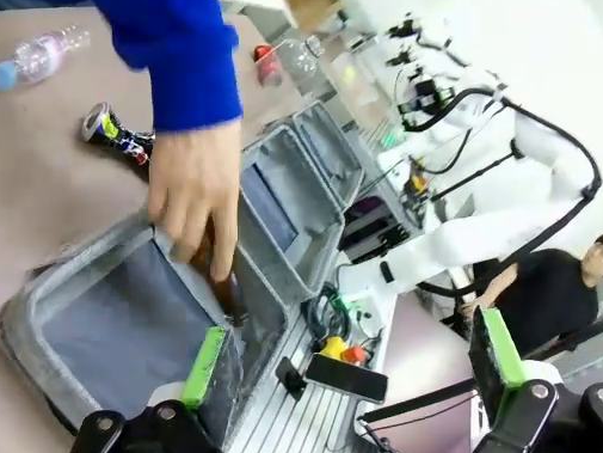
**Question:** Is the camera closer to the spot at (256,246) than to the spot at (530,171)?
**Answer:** yes

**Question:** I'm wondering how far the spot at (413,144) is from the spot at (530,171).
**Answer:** They're about 1792mm apart.

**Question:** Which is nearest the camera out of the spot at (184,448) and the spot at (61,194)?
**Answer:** The spot at (184,448) is nearer the lens.

